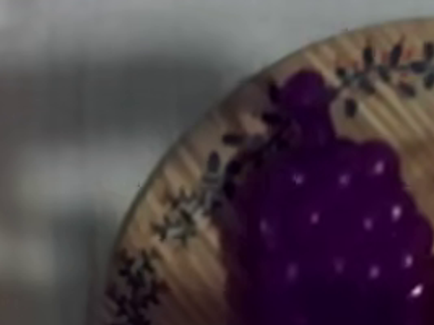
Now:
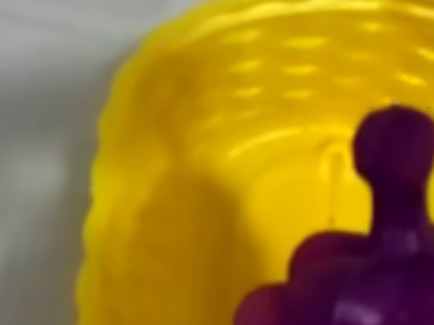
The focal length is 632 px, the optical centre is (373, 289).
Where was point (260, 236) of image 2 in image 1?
out of view
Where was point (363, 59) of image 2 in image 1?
out of view
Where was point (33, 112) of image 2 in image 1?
out of view
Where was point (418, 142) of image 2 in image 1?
moved
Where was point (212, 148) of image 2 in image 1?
out of view
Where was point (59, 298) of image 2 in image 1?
out of view
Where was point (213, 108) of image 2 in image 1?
out of view
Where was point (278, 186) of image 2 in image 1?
out of view
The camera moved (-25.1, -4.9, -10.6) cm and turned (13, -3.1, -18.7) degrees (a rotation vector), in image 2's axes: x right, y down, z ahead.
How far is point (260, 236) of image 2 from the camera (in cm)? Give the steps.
Same point in image 1: out of view, so can't triangulate
Depth ≈ 29.8 cm
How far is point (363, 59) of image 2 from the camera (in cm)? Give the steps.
Same point in image 1: out of view, so can't triangulate
Depth ≈ 25.4 cm
